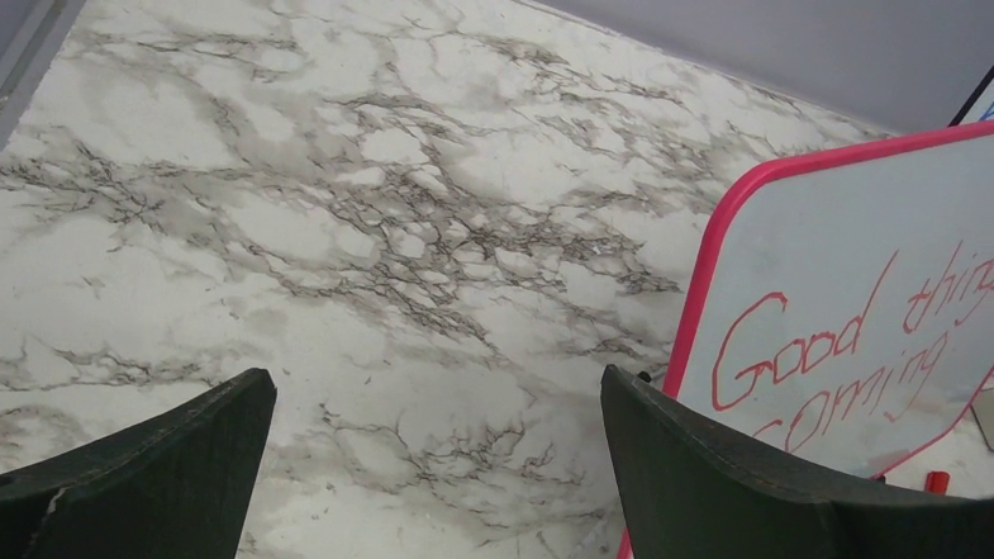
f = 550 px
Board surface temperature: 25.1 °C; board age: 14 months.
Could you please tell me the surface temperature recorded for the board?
The board's recorded surface temperature is 25.1 °C.
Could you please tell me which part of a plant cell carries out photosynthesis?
The chloroplast
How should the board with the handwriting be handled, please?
Grip it gently by its edge so that the writing doesn't get smudged.
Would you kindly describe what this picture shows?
Two dark gripper fingers reach over a white and grey marbled surface, with a pink-edged white board bearing red handwriting on the right.
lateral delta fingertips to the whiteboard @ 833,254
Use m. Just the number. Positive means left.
-0.170
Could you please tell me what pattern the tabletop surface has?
Grey marble-like veining
